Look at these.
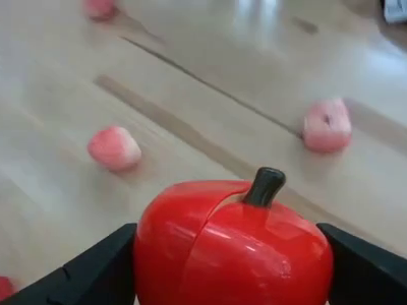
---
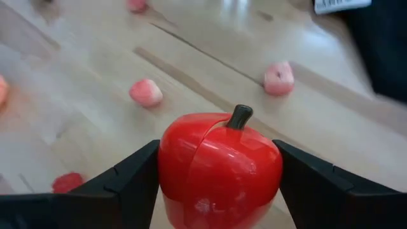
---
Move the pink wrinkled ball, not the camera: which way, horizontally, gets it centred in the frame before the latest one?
Left
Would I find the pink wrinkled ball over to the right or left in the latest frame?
Right
